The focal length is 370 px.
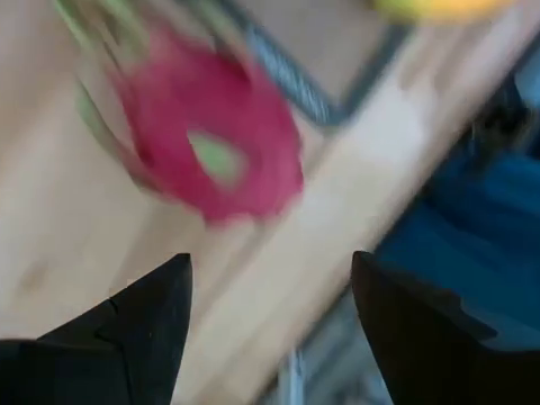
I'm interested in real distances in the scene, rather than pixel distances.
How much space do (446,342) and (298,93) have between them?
0.786 feet

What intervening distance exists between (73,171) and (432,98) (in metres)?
0.323

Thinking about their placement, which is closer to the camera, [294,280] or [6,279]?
[6,279]

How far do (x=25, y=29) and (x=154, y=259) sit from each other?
0.167 meters

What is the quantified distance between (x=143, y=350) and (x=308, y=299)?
335 millimetres

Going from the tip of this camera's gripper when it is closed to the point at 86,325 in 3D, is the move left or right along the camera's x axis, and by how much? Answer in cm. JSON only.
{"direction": "left", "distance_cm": 3.3}

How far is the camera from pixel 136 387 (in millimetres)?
62

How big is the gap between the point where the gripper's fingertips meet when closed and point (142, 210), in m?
0.169

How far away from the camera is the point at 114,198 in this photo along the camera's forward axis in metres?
0.237

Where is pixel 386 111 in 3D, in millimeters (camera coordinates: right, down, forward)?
(104, -81, 338)

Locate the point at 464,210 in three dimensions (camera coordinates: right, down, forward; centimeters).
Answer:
(26.9, 1.2, 53.1)

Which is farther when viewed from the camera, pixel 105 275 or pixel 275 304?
pixel 275 304

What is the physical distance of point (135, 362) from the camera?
61mm

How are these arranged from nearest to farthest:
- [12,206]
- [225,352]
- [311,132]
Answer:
[12,206], [311,132], [225,352]

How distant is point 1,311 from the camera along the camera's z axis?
8.83 inches

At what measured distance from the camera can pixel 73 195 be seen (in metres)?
0.222

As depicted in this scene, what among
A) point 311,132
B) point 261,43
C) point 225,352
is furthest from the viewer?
point 225,352

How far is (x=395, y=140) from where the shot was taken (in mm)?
359

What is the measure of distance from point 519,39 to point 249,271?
36.3cm

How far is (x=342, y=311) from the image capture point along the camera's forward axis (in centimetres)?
41.9

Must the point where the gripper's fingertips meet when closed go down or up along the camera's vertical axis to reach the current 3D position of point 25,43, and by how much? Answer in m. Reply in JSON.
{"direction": "up", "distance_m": 0.104}

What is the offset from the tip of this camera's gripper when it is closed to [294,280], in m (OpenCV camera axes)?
(0.022, 0.057, 0.252)

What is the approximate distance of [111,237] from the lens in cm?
24.6

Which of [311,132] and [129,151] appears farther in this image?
[311,132]

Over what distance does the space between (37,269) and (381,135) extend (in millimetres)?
302

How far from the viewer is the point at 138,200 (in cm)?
24.7

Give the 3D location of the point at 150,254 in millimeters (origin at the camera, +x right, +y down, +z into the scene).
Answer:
(-91, 39, 267)
